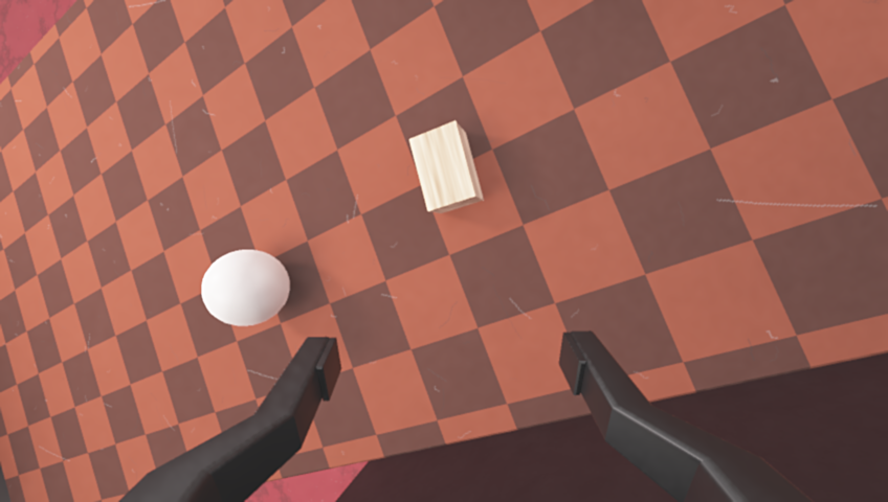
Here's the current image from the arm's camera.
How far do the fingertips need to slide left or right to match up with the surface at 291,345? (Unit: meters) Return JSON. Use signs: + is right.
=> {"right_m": -0.127}
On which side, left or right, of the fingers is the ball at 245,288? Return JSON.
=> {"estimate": "left"}
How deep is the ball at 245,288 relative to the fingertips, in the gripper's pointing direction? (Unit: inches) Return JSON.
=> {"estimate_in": 4.4}
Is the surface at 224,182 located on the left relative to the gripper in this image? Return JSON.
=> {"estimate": true}
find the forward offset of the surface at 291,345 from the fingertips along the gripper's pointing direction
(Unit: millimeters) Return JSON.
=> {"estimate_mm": 139}
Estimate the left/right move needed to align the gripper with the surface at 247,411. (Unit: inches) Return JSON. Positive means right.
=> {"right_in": -6.9}
